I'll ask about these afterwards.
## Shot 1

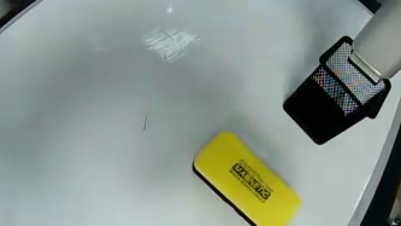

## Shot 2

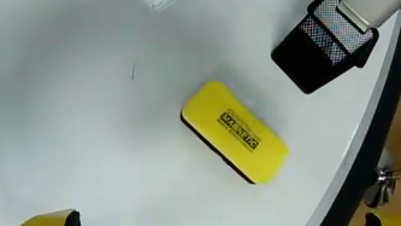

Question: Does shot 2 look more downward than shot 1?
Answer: yes

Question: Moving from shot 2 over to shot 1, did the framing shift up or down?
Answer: up

